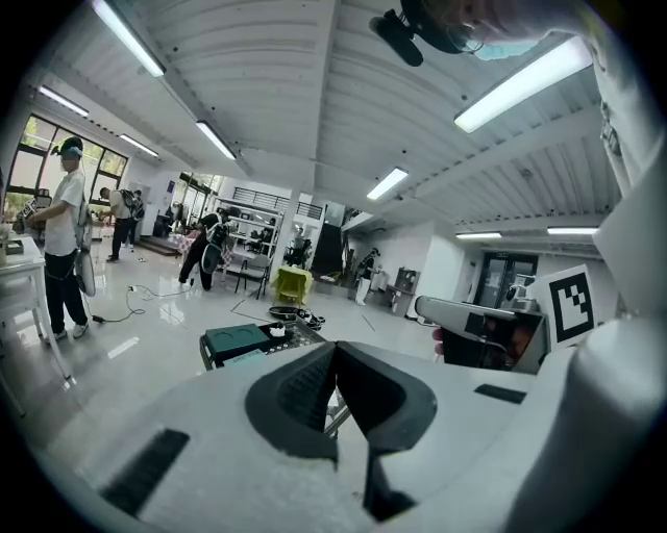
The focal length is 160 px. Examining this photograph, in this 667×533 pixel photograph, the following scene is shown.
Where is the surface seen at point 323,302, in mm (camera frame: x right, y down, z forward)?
(-243, 873, 3590)

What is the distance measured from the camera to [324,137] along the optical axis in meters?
2.035

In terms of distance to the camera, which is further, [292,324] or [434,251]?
[434,251]

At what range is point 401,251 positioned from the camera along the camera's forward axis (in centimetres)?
479.4

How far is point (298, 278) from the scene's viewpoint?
105.23 inches

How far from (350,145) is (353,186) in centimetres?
146.9

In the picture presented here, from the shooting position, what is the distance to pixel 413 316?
384.6 centimetres

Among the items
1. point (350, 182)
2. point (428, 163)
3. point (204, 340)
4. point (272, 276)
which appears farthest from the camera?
point (272, 276)

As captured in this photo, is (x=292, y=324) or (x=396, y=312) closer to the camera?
(x=292, y=324)

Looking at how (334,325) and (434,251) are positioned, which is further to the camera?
(434,251)

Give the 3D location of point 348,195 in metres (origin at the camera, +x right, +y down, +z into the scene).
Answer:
(0.401, -1.933, 4.114)

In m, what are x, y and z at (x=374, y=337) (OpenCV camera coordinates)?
(0.689, 1.240, 2.485)

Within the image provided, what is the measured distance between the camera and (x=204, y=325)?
145.9 cm

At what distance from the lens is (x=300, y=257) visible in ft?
15.448

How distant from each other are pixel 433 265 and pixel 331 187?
3.396m

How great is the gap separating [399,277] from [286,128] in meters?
4.518

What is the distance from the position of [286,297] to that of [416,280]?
321.8cm

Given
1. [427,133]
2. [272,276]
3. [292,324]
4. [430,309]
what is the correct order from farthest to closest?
[272,276] > [427,133] > [292,324] > [430,309]

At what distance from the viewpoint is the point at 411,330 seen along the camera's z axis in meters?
3.138

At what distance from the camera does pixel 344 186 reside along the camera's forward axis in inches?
145.37

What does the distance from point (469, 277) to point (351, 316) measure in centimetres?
412.5

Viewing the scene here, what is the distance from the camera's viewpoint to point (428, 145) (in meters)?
1.581

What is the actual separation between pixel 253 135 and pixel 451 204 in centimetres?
407.3
